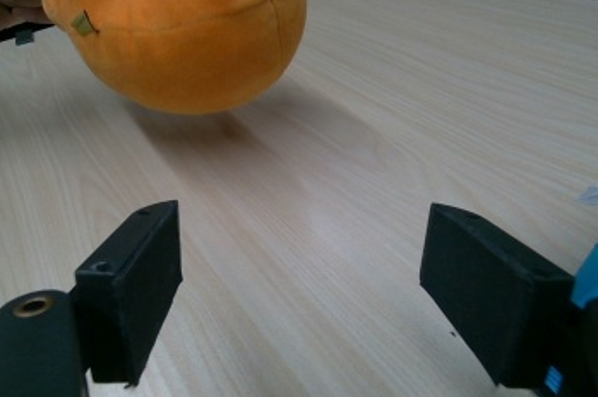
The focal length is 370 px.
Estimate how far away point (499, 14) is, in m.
0.39
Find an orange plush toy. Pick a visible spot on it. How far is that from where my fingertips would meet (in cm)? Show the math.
Where the fingertips would meet: at (294, 225), depth ≈ 11.2 cm
Orange plush toy: at (191, 50), depth ≈ 18.9 cm
Ahead = object depth - fingertip depth = 18.9 - 11.2 = 7.7 cm
Right of the fingertips ≈ -4.6 cm
Down from the fingertips ≈ -8.4 cm
Total distance = √(ahead² + right² + down²) = √(7.7² + (-4.6)² + (-8.4)²) = 12.3 cm
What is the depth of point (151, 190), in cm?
25.0
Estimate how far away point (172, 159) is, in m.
0.27
